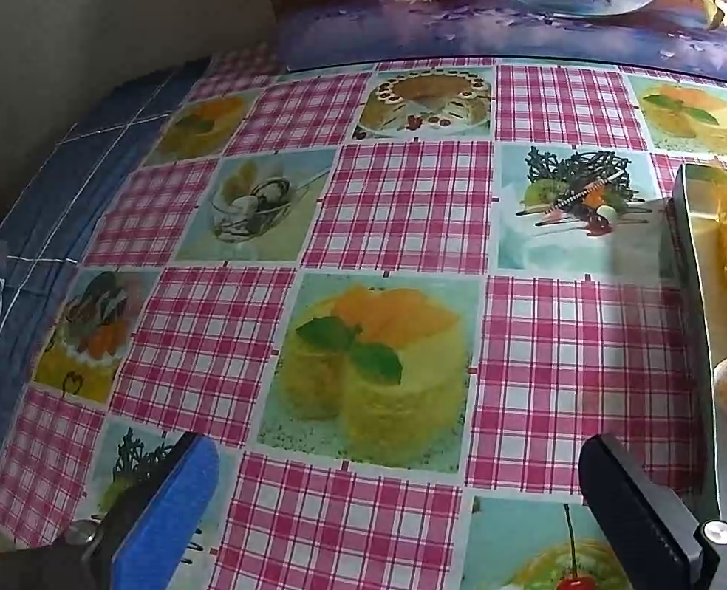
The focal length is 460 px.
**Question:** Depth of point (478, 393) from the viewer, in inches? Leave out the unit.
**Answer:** 8.9

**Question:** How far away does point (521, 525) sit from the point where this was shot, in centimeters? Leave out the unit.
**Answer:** 18.4

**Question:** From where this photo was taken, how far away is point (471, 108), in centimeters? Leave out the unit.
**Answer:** 35.4

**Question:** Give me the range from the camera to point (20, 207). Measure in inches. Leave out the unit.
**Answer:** 20.4

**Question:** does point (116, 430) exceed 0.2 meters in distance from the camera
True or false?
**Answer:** true

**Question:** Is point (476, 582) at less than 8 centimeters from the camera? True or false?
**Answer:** false

